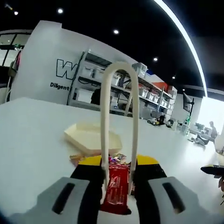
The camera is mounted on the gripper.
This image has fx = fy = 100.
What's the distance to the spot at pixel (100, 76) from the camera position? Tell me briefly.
Depth: 205.5 cm.
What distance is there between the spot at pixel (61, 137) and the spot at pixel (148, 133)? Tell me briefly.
About 60.2 cm, straight-line.
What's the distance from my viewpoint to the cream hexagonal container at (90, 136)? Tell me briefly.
It's roughly 37.2 cm from the lens.
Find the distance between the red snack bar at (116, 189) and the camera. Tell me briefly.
9.3 cm.
